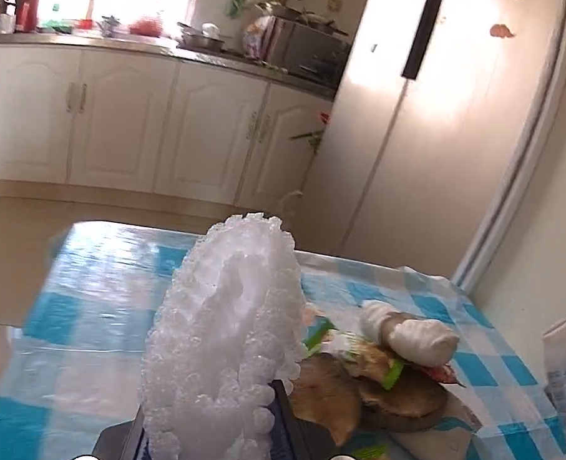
[request] How far is the surface at 101,40 from me, looking through this camera? Measure in mm. Roughly is fine.
[reply] 1325mm
[request] Looking at this photo, is the surface at 281,276 or the surface at 443,115 farther from where the picture was taken?
[reply] the surface at 443,115
[request] What is the direct line distance between the surface at 356,415 and the surface at 42,150? Measure in mm. Roughly is fine.
[reply] 1690mm
[request] how far away is the surface at 356,415 from the camera in this shot
Measure in mm. Roughly is fine.
[reply] 231mm
